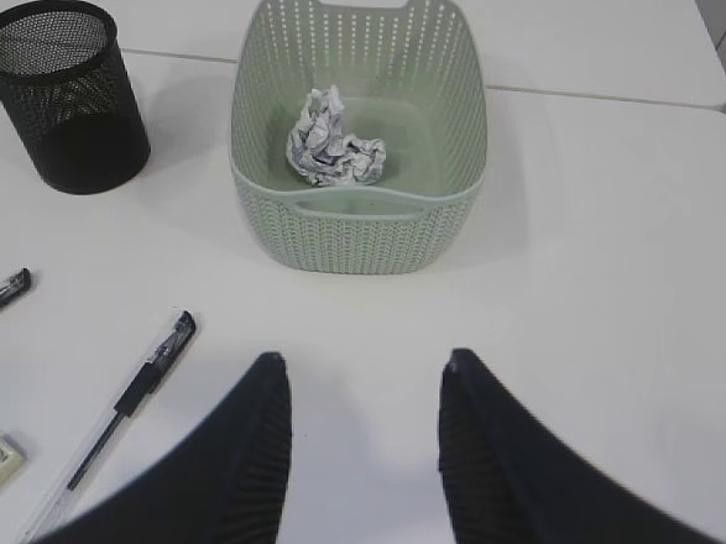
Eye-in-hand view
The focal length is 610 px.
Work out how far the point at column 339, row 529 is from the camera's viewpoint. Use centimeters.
31.4 cm
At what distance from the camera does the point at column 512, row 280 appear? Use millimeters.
404 mm
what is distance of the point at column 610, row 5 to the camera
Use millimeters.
597 mm
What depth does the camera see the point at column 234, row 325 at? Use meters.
0.378 m
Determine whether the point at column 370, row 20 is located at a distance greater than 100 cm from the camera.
No
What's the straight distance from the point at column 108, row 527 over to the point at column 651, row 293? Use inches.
15.7 in
